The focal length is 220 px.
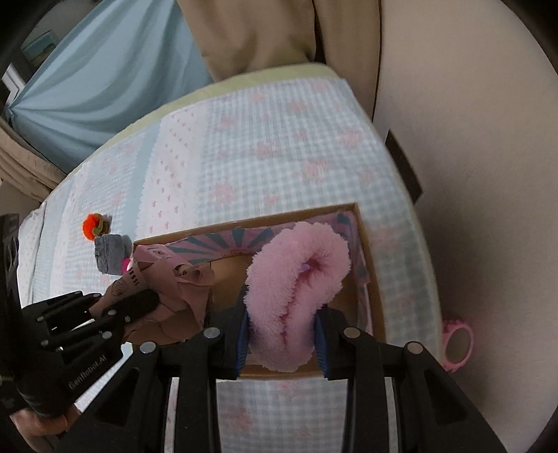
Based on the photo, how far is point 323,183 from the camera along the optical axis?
0.340 meters

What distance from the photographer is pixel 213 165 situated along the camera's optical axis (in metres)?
0.407

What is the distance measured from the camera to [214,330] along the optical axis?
7.7 centimetres

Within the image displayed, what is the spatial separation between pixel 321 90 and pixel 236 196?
341 millimetres

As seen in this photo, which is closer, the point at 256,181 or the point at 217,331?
the point at 217,331

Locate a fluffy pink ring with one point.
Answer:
[300,282]

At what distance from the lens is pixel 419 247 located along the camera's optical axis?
10.43 inches

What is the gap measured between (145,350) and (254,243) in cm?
22.6

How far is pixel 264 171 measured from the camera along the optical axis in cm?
37.3

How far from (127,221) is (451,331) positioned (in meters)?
0.741

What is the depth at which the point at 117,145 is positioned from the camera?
560 millimetres

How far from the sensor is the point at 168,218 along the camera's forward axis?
388mm

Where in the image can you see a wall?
[471, 139]

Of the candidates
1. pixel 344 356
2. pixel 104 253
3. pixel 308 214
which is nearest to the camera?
pixel 344 356

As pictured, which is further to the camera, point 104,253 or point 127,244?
point 127,244

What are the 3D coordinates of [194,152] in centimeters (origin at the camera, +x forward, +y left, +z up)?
(43.5, 19.2, 19.0)

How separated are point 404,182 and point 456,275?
33.4cm

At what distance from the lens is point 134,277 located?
13.6 centimetres

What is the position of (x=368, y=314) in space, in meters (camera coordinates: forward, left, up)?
(0.187, -0.088, -0.076)
